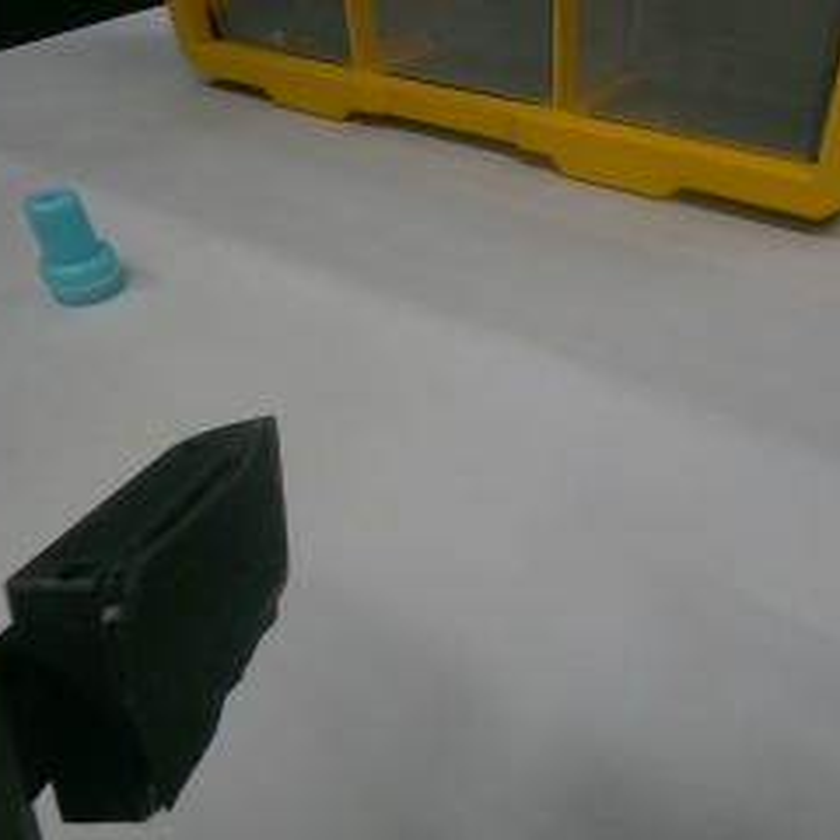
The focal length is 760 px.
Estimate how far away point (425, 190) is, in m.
0.343
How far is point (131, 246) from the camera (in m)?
0.310
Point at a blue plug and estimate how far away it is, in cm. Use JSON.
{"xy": [85, 274], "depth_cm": 27.2}
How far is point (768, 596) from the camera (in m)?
0.179
